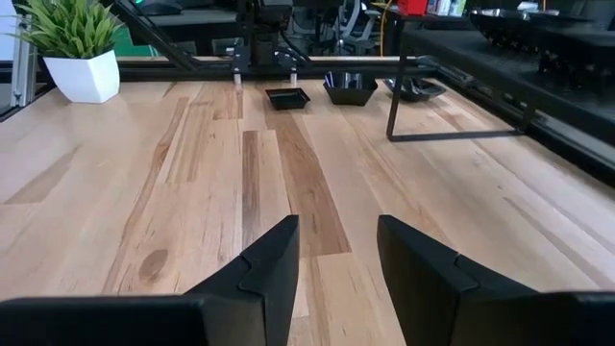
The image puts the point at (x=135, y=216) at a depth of 28 cm.
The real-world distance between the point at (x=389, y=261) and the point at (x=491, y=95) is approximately 55 cm.
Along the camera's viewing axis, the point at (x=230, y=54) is 66 cm out.
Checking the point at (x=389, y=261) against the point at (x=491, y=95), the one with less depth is the point at (x=389, y=261).
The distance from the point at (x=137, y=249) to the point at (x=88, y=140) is 22 cm.
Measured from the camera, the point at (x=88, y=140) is 38 cm away.
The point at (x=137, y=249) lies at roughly 25 cm from the camera.
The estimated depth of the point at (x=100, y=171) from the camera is 33 cm.
